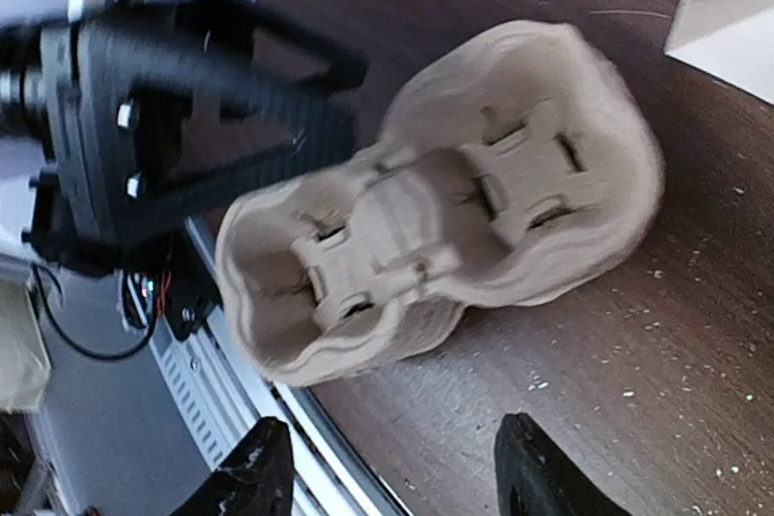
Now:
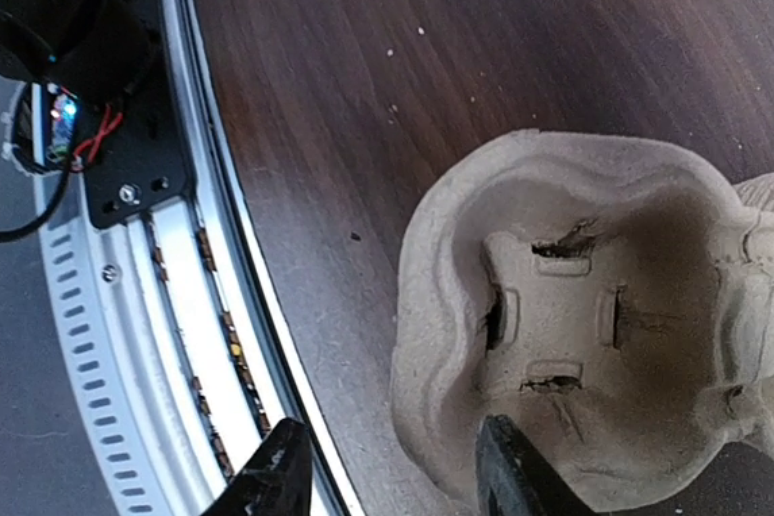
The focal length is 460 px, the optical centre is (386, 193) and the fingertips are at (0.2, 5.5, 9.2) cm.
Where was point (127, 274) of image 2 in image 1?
[203, 360]
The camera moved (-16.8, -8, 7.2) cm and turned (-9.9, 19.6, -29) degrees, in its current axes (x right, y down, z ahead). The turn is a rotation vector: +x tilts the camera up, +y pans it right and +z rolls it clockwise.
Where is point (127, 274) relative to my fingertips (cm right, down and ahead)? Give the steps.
In image 1: (203, 360)
Lens distortion: too large to triangulate
Depth by eye ≈ 22.4 cm
Right of the camera ≈ -14.3 cm
Down from the camera ≈ 4.5 cm
Offset = (right, down, depth) - fingertips = (-14.3, 4.5, 22.4) - (0.2, 5.5, 9.2) = (-14.5, -1.0, 13.2) cm
Between the fingers? no
